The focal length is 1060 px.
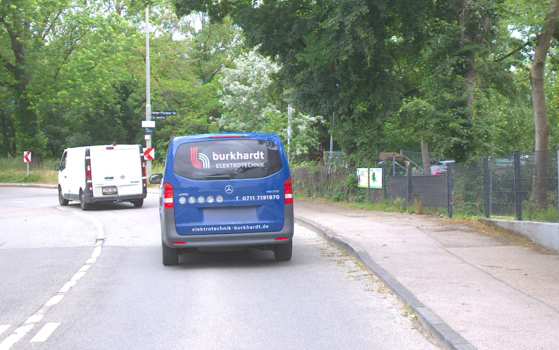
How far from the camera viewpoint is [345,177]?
29.1m

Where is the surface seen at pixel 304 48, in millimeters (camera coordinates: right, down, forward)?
(742, -3728, 31481)

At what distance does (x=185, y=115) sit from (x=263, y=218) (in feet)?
132

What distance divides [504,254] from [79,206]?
20170 millimetres

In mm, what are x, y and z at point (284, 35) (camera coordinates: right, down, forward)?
(131, -3819, 29435)

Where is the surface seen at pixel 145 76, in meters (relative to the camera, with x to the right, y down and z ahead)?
(-6.79, -4.98, 54.01)

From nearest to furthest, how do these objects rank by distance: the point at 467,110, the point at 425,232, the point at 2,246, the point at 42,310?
the point at 42,310 → the point at 425,232 → the point at 2,246 → the point at 467,110

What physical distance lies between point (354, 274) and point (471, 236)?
14.3 ft

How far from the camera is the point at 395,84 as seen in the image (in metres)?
28.5

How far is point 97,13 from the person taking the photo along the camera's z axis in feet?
173

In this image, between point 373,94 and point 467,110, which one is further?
point 373,94

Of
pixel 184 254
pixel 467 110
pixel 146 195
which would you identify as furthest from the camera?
pixel 146 195

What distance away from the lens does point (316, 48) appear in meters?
26.9

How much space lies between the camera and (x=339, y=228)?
62.5 feet

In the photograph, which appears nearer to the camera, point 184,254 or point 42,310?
point 42,310

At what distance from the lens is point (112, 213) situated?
2831cm

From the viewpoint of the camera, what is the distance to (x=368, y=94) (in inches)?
1098

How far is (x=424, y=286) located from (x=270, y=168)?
3.32m

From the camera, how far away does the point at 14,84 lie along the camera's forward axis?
65939 millimetres

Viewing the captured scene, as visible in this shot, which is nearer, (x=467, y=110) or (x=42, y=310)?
(x=42, y=310)

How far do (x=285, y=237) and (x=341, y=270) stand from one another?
0.86 m

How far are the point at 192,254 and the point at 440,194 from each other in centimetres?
946

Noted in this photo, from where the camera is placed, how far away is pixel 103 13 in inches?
2044
